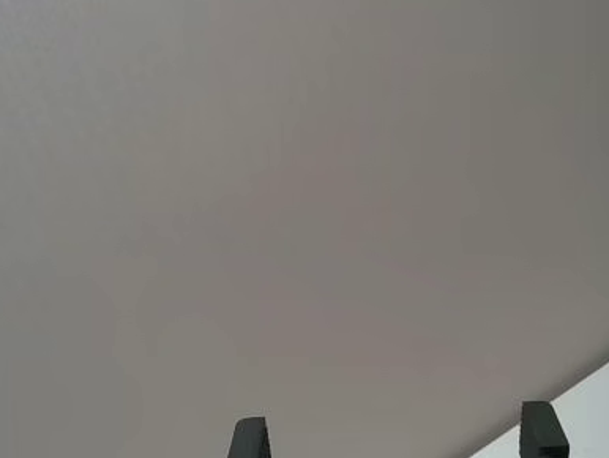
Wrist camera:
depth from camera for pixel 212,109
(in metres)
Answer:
0.319m
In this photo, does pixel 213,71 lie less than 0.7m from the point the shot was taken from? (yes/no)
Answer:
yes
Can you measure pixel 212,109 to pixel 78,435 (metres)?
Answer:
0.174m
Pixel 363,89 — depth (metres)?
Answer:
0.350m
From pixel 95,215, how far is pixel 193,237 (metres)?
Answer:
0.048m
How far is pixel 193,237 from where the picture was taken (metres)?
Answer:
0.325m
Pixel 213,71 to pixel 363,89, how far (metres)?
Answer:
0.085m
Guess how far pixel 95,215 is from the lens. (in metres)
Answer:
0.306m
